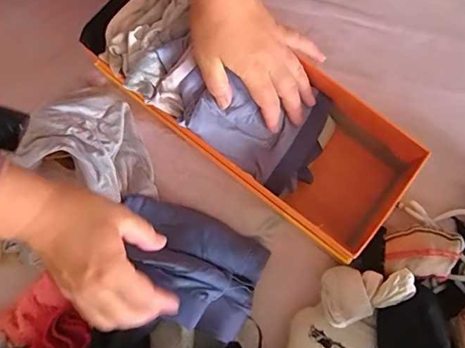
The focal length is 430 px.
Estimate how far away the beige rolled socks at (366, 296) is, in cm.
44.5
